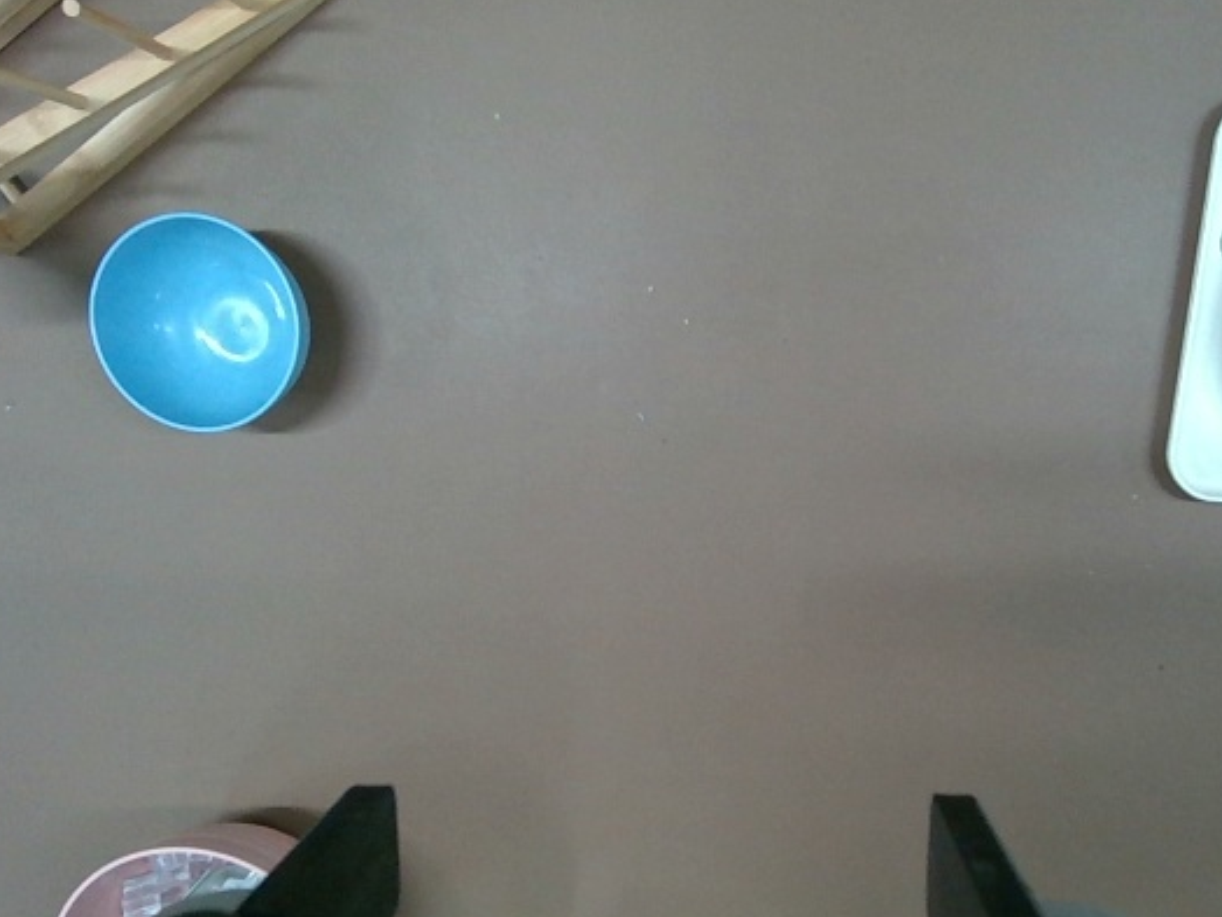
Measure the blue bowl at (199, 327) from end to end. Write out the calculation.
Real size ≈ 13.5 cm
Edge pixels: (124, 394), (269, 249)
Size in the image = √((269 − 124)² + (394 − 249)²) = 205 px
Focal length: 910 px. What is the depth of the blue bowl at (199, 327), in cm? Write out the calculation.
Distance = focal length × real size / size in the image = 910 × 13.5 / 205 = 59.9 cm
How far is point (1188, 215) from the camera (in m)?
0.591
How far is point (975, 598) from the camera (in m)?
0.634
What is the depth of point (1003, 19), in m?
0.573
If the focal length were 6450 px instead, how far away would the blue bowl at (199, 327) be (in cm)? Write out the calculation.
Distance = focal length × real size / size in the image = 6450 × 13.5 / 205 = 424.8 cm
